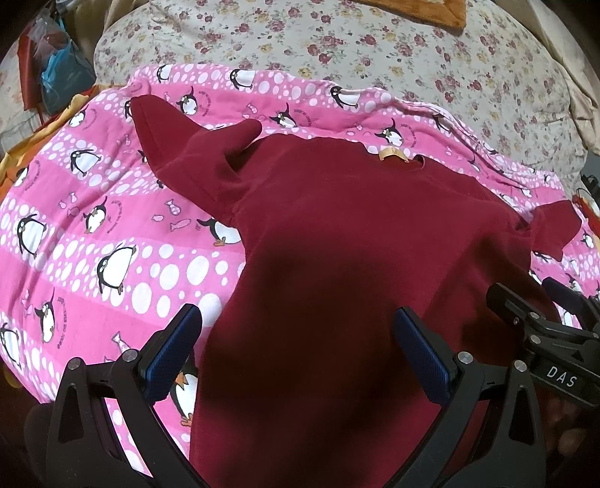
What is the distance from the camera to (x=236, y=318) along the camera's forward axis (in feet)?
0.416

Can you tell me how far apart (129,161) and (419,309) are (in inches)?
15.97

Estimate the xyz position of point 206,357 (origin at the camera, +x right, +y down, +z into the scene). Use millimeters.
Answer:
(-52, 64, 115)

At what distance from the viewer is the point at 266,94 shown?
33.9 centimetres

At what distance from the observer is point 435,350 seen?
73mm

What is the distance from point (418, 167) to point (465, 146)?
0.187 m

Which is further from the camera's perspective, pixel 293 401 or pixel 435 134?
pixel 435 134

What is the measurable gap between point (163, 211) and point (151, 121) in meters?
0.232

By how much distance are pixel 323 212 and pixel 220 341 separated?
0.123 meters

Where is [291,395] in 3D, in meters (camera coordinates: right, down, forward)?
(-0.003, 0.081, 0.107)

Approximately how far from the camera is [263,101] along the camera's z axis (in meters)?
0.346

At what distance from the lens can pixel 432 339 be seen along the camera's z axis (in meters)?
0.080

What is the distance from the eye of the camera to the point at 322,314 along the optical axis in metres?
0.130

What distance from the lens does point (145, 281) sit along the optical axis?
156mm

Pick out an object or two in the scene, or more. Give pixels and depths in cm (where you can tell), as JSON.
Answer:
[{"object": "red shirt", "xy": [337, 262], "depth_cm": 15.1}, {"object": "penguin blanket", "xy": [94, 225]}]

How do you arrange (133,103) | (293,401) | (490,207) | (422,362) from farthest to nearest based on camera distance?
(133,103) > (490,207) > (293,401) > (422,362)

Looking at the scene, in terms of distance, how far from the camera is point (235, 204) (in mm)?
192

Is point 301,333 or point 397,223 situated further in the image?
point 397,223
